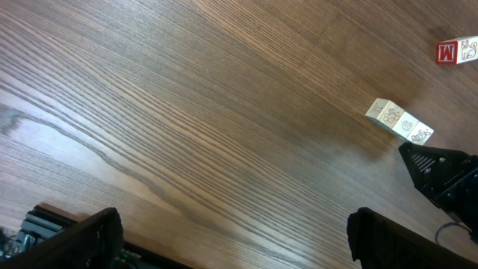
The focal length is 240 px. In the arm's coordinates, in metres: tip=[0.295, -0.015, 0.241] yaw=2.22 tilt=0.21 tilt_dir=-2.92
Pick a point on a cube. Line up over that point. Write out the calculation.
Cube: at (455, 49)
Spot straight below the gripper: (222, 112)
Offset right in the image ≈ 0.309 m
Offset up in the image ≈ 0.088 m
Image right, in the arm's axes = (cos(yaw), sin(yaw)) = (cos(2.22), sin(2.22)) = (-0.605, 0.797)
Image up, in the arm's axes = (-sin(yaw), cos(yaw)) = (-0.797, -0.605)
Move = offset right × image right + offset up × image up = 0.309 × (-0.605, 0.797) + 0.088 × (-0.797, -0.605) = (-0.257, 0.193) m
Goal = tip + move = (0.295, -0.015) + (-0.257, 0.193) = (0.038, 0.178) m
Distance to move = √((-0.257)² + 0.193²) = 0.321 m
Lined up before the move (within 0.02 m)? 0.321 ≥ 0.02, so no
